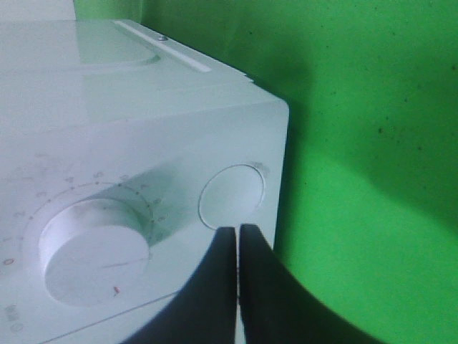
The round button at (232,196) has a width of 34 mm.
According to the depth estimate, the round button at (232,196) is 162 mm from the camera.
